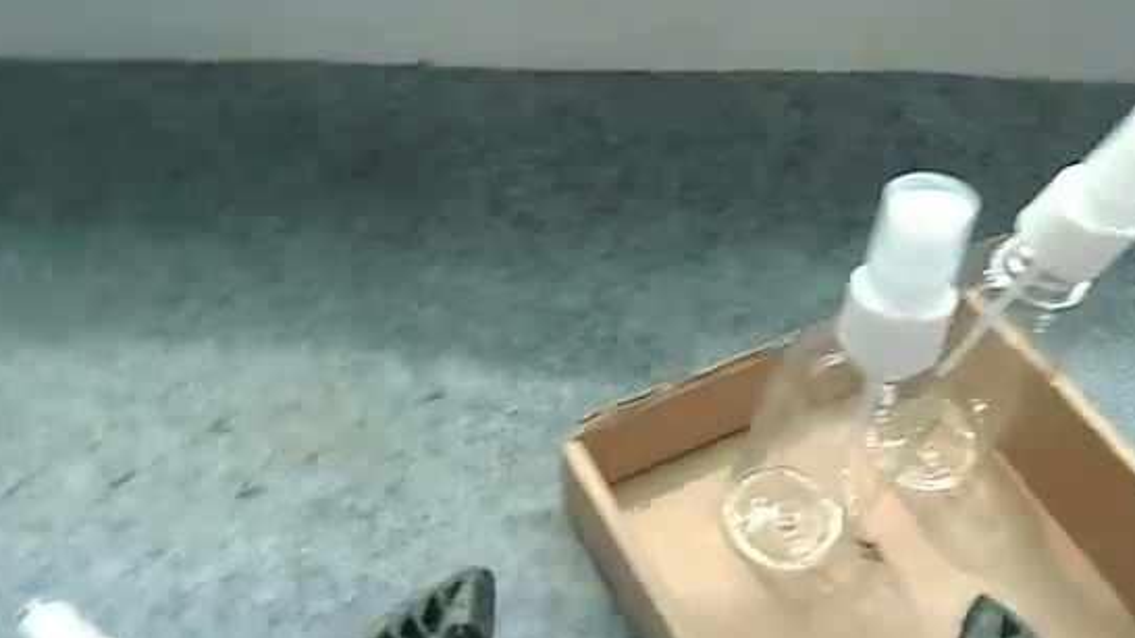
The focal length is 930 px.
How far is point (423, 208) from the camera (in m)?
0.37
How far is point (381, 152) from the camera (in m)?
0.39
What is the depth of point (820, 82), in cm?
42.4
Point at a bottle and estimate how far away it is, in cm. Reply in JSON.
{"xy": [1102, 202], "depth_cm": 21.0}
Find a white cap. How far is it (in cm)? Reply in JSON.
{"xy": [899, 306], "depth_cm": 20.2}
